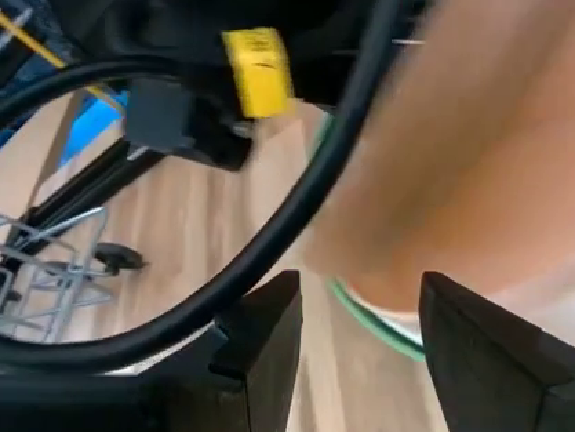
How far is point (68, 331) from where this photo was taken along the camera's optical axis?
45.7 cm

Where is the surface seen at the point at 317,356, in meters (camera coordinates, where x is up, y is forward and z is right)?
(-0.078, 0.247, 0.017)

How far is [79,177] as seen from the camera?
60.1cm

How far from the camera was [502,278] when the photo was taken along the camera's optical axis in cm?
19.9

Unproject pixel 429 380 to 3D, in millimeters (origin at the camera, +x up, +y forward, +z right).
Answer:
(-75, 200, 65)

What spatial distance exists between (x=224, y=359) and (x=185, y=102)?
3.66 inches

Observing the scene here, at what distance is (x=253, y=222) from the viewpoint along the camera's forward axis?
34.5 cm

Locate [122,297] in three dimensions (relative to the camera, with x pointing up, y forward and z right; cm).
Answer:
(-7.5, 42.0, -15.3)

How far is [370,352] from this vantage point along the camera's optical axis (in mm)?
227

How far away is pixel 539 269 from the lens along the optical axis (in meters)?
0.190

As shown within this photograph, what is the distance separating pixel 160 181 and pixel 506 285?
1.248ft

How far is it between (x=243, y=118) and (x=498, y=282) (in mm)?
140

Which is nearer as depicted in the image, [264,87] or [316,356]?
[264,87]

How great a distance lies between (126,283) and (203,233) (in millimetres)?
106

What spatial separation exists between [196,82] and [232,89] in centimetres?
1.1

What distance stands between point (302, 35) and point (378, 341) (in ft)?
0.500

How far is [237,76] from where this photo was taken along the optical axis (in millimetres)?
135

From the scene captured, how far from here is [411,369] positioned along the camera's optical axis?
0.683ft

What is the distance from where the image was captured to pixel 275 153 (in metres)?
0.369

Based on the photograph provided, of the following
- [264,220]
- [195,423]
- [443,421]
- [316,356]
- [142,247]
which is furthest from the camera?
[142,247]

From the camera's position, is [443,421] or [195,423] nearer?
[195,423]

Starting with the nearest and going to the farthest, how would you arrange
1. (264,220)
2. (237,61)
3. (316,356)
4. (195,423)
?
(195,423)
(237,61)
(316,356)
(264,220)

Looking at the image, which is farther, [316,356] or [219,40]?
[316,356]
